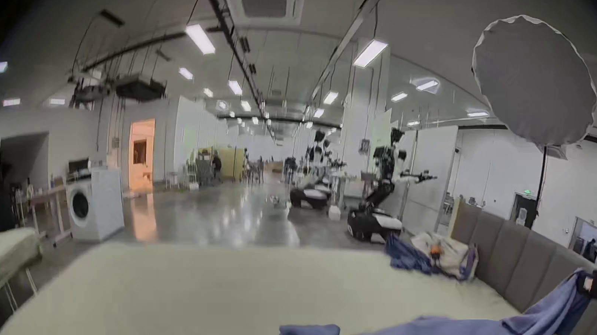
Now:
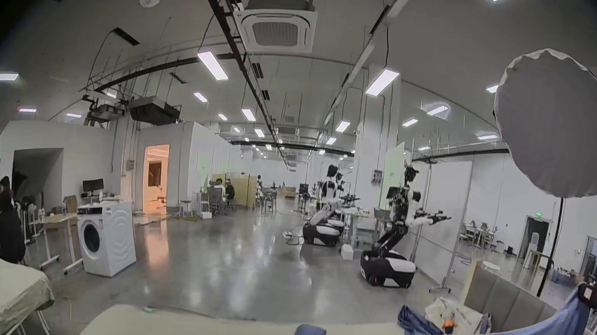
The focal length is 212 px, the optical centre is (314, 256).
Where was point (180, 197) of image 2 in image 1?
[166, 171]
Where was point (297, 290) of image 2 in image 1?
[285, 245]
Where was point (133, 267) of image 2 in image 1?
[121, 233]
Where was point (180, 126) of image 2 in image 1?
[165, 102]
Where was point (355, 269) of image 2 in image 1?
[342, 228]
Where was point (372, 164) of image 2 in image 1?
[360, 134]
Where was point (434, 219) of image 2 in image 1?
[420, 178]
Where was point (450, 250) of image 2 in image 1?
[436, 209]
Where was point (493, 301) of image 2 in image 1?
[478, 233]
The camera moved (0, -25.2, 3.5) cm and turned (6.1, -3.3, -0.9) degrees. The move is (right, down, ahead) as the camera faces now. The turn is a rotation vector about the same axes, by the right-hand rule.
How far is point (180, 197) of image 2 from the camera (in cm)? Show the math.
Same point in image 1: (166, 171)
Lens distortion: too large to triangulate
Depth by eye ≈ 564.5 cm
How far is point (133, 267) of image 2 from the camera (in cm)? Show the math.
Same point in image 1: (121, 233)
Lens distortion: too large to triangulate
Depth by eye ≈ 212.9 cm
